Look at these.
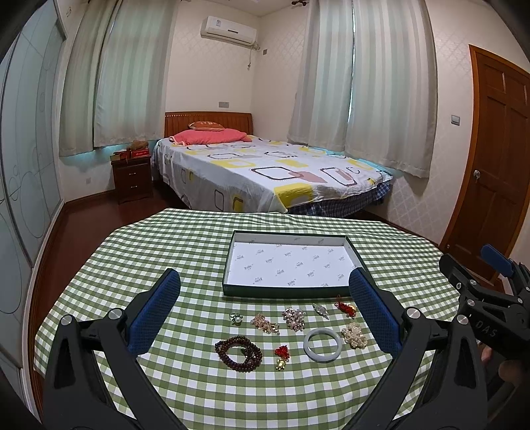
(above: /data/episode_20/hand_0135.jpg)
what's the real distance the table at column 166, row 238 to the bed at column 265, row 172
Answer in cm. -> ~61.7 centimeters
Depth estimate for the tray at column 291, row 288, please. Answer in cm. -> Close to 37.8 centimeters.
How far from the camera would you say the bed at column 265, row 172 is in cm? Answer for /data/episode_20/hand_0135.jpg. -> About 101.3 centimeters.
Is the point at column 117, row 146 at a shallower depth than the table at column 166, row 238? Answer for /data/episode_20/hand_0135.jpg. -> No
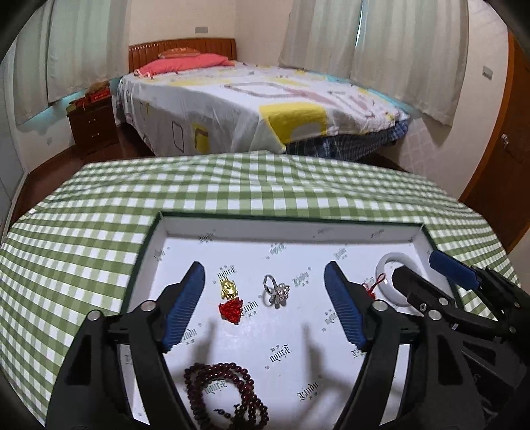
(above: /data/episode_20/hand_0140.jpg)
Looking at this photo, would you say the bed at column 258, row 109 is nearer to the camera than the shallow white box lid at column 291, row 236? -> No
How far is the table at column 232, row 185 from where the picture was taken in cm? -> It's about 27.7 centimeters away.
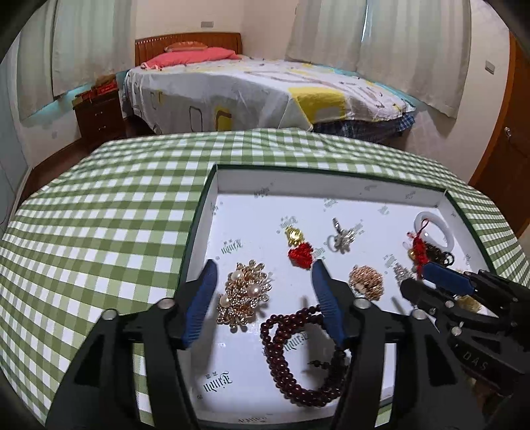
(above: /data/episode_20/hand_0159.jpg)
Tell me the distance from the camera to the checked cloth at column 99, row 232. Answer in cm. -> Looks like 16.3 centimeters.
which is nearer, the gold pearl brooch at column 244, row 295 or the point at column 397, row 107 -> The gold pearl brooch at column 244, row 295 is closer.
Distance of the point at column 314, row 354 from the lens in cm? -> It's about 11.0 centimeters away.
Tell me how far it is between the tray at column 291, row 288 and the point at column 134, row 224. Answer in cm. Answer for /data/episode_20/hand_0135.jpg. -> I'd say 56.4 centimeters.
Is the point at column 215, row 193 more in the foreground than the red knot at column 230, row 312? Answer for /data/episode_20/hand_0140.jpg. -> No
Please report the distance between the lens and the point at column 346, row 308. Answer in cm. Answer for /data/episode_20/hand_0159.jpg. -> Approximately 7.5 centimeters.
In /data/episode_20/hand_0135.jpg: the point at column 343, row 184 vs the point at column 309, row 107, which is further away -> The point at column 309, row 107, it's more distant.
